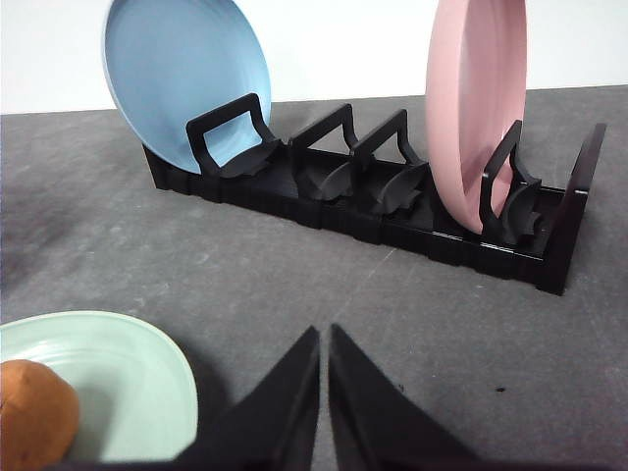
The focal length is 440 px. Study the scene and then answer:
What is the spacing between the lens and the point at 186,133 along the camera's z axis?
42.5 centimetres

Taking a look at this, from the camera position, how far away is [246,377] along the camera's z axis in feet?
0.861

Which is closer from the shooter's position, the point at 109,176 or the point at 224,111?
the point at 224,111

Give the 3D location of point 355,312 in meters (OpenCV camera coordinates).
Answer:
(0.022, 0.053, 0.300)

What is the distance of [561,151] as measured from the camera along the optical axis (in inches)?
19.03

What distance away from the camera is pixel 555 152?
482 millimetres

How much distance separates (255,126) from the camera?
0.499m

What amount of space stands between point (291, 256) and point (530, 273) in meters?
0.176

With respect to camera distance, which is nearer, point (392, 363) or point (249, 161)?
point (392, 363)

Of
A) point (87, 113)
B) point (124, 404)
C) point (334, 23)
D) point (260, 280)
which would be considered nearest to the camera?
point (124, 404)

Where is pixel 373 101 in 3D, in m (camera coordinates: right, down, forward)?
(0.078, -0.203, 0.679)

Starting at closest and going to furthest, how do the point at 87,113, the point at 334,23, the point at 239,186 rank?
1. the point at 239,186
2. the point at 334,23
3. the point at 87,113

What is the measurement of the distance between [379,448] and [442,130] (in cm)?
21.8

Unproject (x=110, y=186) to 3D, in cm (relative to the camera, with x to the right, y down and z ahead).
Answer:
(-23.6, -5.3, 49.7)

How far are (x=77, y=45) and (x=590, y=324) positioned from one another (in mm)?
791

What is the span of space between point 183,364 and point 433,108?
0.654ft

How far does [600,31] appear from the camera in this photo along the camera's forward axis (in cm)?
61.4

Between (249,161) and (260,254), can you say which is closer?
(260,254)

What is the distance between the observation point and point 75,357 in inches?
10.82

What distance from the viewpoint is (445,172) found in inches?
10.64

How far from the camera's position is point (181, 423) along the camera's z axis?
227mm

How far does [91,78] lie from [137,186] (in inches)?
14.33

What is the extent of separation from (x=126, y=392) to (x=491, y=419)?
0.655ft
